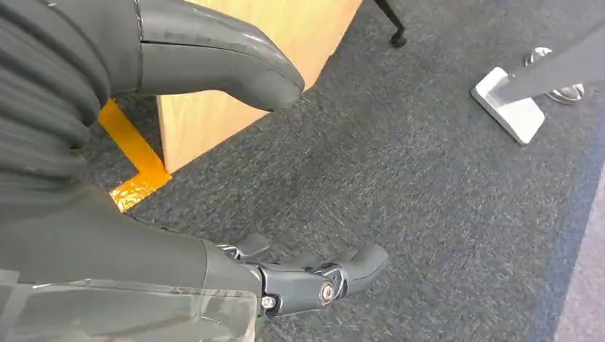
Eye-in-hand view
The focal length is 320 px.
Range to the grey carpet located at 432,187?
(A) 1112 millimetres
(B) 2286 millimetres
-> A
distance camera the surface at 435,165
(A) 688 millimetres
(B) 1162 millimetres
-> B
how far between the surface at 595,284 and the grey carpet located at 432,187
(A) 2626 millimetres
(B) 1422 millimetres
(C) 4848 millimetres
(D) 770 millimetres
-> D
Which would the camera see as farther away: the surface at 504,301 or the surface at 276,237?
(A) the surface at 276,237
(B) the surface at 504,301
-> B
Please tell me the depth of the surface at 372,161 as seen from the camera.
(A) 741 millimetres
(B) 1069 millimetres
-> B
